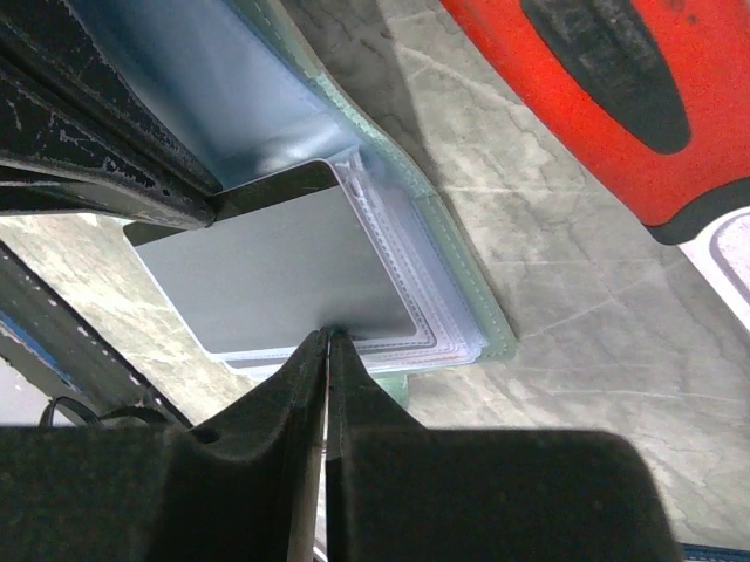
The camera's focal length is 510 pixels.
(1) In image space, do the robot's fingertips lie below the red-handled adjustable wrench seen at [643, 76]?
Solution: Yes
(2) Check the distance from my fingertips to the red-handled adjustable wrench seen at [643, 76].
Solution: Around 100mm
